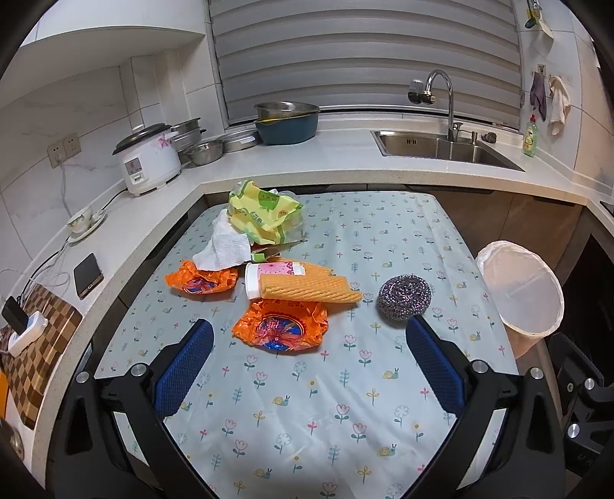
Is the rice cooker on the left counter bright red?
No, the rice cooker is white with a dark lid.
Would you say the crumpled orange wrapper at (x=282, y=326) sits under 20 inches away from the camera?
Yep.
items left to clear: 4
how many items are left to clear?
4 items
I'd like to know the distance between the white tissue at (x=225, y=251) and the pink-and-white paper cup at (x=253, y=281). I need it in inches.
4.2
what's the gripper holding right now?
Nothing, the jaws are open and empty
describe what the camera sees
A kitchen with a floral-covered table holding orange packets, a yellow-green bag, a ridged yellow item and a metal scourer, with counters, a sink and a bin around it and open gripper jaws in front.
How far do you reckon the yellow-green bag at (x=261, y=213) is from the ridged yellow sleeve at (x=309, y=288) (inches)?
8.7
